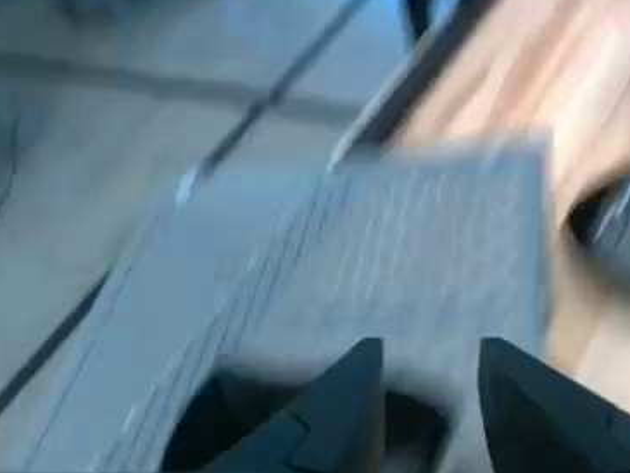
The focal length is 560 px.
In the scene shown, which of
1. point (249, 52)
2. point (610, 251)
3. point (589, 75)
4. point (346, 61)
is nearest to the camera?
point (610, 251)

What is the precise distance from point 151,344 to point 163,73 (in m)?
2.921

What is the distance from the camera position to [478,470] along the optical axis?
0.169m

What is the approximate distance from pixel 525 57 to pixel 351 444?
52.4 cm

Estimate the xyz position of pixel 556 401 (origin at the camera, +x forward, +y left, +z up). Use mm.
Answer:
(72, -33, -23)

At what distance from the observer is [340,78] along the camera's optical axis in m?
2.325

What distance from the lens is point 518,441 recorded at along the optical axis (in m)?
0.079

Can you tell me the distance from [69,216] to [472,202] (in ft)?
8.008

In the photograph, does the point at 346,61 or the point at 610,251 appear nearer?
the point at 610,251

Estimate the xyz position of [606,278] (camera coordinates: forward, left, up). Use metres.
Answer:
(0.314, -0.174, -0.025)

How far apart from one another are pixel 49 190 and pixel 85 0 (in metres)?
1.718

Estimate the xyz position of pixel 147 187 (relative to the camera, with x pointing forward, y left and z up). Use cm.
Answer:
(236.0, 66.1, 19.4)

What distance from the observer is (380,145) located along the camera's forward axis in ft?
1.664

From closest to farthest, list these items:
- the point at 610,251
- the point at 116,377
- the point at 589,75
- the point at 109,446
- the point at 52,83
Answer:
the point at 109,446, the point at 116,377, the point at 610,251, the point at 589,75, the point at 52,83

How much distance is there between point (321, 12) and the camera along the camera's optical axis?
2759 millimetres

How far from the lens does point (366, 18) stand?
8.444 feet

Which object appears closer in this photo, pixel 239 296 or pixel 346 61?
pixel 239 296

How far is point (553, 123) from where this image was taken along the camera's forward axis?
0.444m

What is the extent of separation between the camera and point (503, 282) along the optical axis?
0.208 meters

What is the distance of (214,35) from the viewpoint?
3.023 meters

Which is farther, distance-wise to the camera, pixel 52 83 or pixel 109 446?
pixel 52 83

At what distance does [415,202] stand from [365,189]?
30 mm

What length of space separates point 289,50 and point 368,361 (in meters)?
2.688
